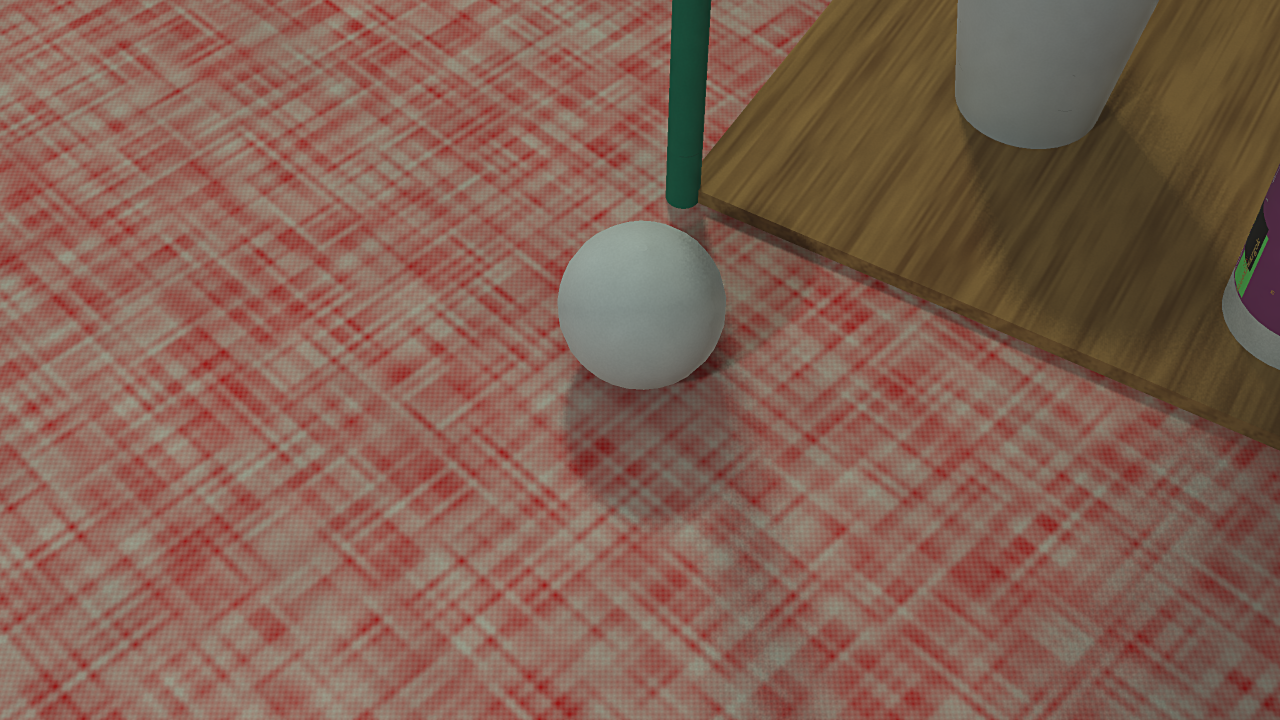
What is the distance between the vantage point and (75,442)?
1.799ft

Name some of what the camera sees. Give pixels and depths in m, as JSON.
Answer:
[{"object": "ball", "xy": [641, 305], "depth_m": 0.523}]

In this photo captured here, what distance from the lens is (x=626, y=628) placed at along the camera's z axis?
50.6 centimetres

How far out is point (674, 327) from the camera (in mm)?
527

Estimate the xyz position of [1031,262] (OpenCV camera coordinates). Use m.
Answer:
(0.142, -0.035, 0.596)

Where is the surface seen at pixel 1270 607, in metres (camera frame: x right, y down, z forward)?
(0.198, 0.078, 0.514)

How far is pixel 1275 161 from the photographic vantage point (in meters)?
0.630

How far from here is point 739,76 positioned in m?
0.667

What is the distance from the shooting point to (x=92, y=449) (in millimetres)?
547

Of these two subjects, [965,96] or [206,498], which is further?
[965,96]

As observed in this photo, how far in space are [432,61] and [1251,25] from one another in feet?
1.115

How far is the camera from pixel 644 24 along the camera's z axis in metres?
0.687

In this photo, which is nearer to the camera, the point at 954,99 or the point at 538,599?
the point at 538,599

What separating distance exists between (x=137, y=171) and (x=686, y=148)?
212mm

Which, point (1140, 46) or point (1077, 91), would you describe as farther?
point (1140, 46)

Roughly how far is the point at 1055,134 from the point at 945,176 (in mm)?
46

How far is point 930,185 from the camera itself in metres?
0.620

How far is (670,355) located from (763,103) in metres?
0.158
